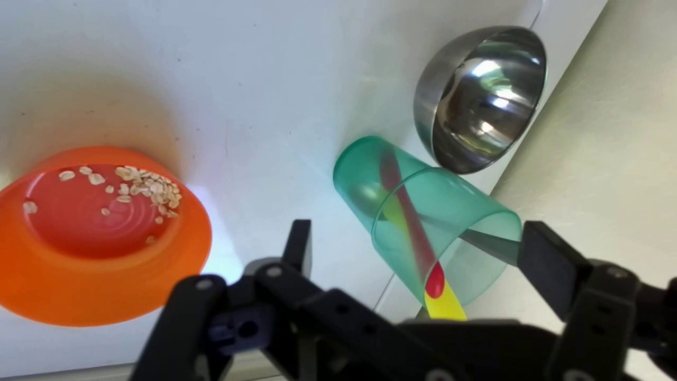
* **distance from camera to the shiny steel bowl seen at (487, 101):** 33 cm
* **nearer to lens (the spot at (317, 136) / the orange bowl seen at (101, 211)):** the orange bowl seen at (101, 211)
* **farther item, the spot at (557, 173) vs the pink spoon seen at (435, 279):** the spot at (557, 173)
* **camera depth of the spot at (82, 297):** 25 cm
